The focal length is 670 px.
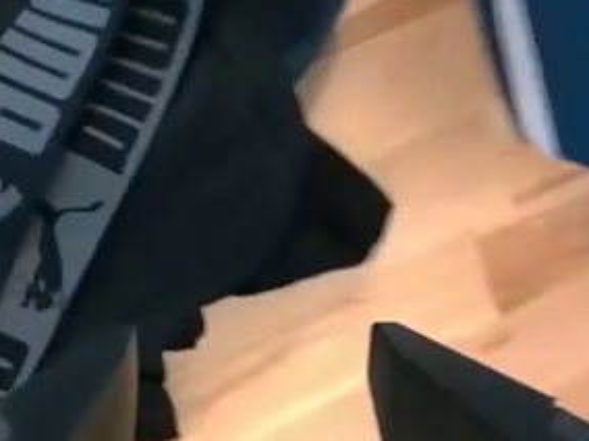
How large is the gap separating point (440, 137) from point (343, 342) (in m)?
0.094

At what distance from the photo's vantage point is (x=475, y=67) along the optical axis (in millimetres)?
290

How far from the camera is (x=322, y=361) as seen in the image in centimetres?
28.6

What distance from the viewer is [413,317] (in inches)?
11.74

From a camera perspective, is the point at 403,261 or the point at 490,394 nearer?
the point at 490,394

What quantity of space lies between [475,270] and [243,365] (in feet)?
0.362

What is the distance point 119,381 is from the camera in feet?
0.275

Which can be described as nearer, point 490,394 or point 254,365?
point 490,394

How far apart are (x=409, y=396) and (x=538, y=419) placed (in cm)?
2.0

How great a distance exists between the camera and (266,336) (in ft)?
0.898

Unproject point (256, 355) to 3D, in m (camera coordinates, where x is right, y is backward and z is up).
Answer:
(-0.016, -0.273, -0.055)

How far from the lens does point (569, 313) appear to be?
12.79 inches

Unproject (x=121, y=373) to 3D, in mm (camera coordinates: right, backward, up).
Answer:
(-23, -85, -20)

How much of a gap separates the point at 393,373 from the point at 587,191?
0.252 meters

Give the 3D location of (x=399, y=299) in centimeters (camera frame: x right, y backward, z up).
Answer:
(4.3, -29.4, -3.4)

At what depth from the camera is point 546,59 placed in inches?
10.57

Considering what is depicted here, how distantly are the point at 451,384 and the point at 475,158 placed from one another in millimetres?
225

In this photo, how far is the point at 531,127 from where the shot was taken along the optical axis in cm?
29.4

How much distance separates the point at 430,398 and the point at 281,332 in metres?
0.193

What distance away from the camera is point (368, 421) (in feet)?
0.978
